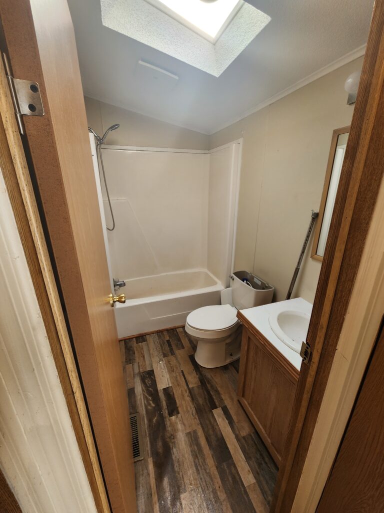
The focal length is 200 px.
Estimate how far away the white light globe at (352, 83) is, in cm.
94.5
